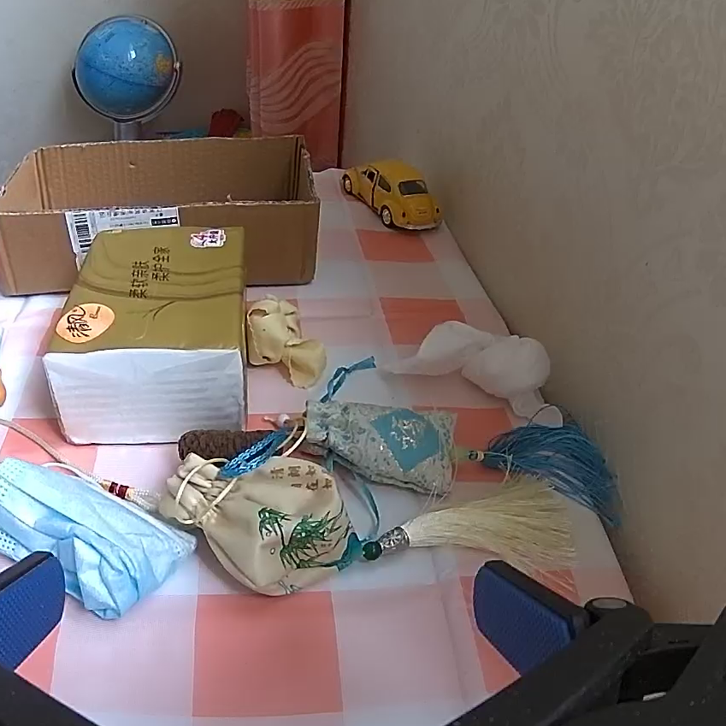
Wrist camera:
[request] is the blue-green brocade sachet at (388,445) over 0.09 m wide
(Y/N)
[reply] N
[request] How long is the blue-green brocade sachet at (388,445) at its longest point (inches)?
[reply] around 2.8 in
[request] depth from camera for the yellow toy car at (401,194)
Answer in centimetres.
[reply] around 50.0 cm
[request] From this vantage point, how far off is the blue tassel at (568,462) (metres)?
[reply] around 0.306 m
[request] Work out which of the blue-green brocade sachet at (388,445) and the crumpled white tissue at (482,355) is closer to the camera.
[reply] the blue-green brocade sachet
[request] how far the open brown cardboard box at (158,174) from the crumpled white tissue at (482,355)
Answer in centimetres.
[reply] around 31.6 cm
